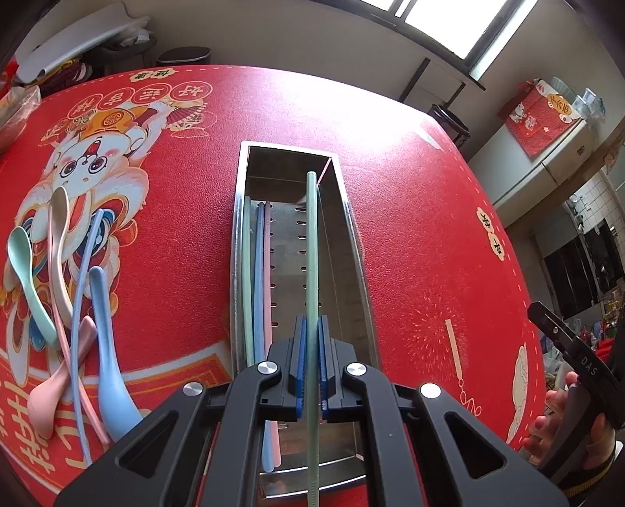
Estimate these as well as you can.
* **closer to viewer the spot at pixel x=457, y=352 vs the steel tray at pixel x=353, y=250:** The steel tray at pixel x=353, y=250.
* **distance from the steel tray at pixel x=353, y=250 to the spot at pixel x=153, y=146:** 10.0 inches.
* **the spot at pixel x=209, y=255 compared to the spot at pixel x=473, y=294, nearer:** The spot at pixel x=209, y=255.
* **camera-to-spot at pixel x=453, y=170 distance:** 16.4 inches.
